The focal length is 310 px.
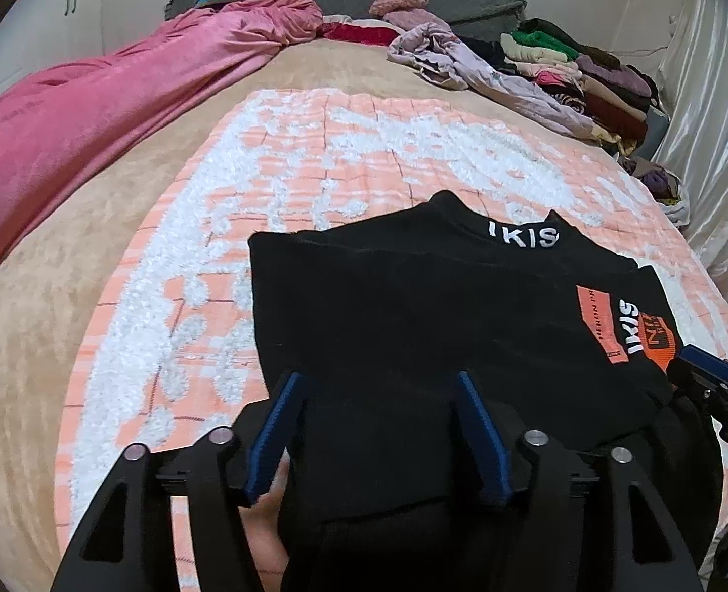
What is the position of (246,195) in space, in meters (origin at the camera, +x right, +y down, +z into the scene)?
(-0.103, -0.087, 0.248)

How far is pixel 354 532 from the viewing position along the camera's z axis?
0.344 feet

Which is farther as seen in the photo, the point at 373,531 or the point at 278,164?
the point at 278,164

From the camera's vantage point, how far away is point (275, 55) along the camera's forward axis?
740mm

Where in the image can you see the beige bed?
[39,332]

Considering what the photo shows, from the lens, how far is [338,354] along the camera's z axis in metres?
0.154

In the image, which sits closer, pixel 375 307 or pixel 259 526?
pixel 259 526

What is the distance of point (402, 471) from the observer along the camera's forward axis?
0.363 ft

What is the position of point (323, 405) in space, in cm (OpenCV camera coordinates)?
(-1.9, 4.9, 13.4)

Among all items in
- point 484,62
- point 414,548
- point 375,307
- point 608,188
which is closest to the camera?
point 414,548

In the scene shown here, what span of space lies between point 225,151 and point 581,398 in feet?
1.288

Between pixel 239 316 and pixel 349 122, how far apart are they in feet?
1.054

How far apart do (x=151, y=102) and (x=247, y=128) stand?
0.199 meters

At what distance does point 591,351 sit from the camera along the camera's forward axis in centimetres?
16.6

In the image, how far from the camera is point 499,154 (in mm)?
386

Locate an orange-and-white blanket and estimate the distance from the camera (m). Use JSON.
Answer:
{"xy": [296, 191], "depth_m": 0.260}

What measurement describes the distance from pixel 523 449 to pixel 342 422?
0.080 m

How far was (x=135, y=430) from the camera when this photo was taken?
0.402 feet

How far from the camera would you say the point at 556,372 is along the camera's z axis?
0.156 m
